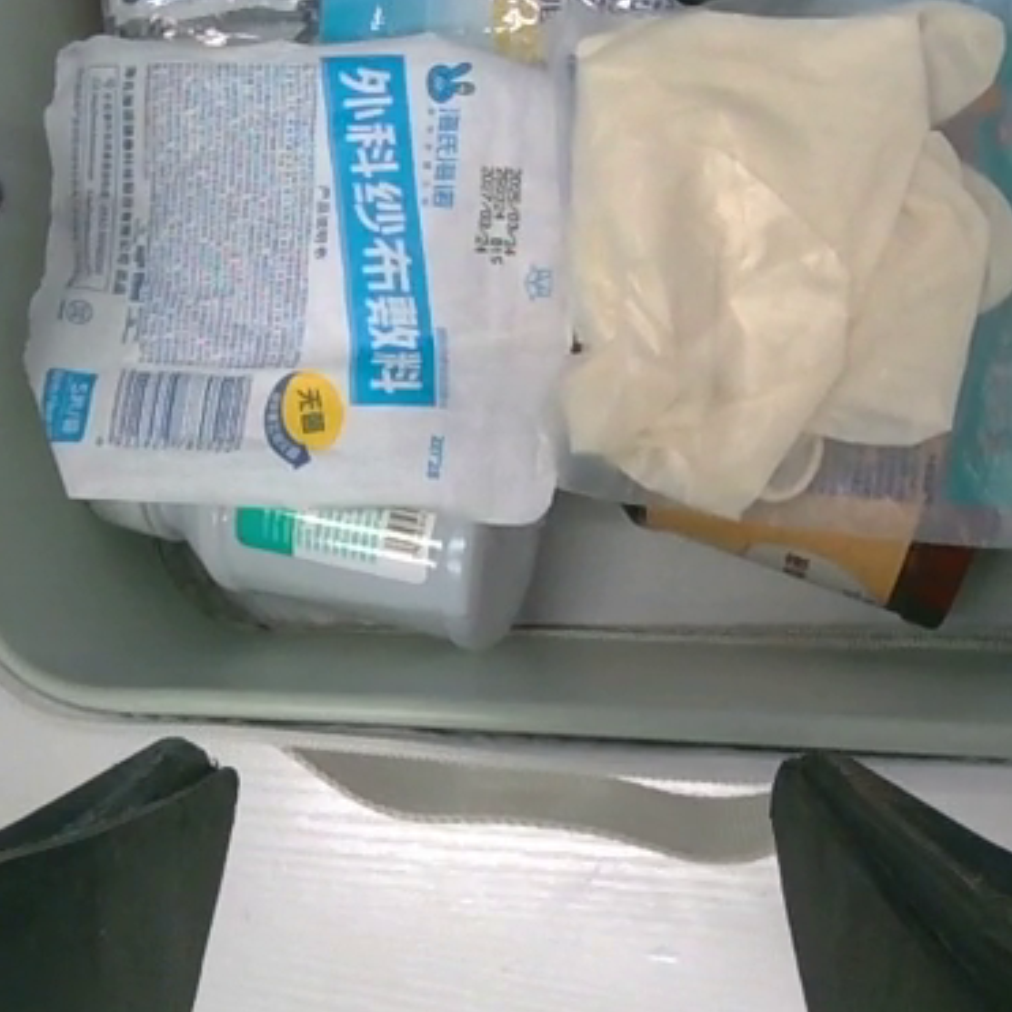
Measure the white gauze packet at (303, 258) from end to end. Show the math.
Physical size ≈ 9.1 cm
Edge pixels: (289, 505), (315, 48)
Size in the image = √((315 − 289)² + (505 − 48)²) = 458 px
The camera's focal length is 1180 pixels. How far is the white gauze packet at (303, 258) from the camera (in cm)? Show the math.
Distance = focal length × physical size / size in the image = 1180 × 9.1 / 458 = 23.4 cm
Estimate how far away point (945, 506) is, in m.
0.20
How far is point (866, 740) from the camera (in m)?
0.18
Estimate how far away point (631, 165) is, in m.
0.21
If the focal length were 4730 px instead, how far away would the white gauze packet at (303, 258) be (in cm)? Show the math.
Distance = focal length × physical size / size in the image = 4730 × 9.1 / 458 = 94.0 cm
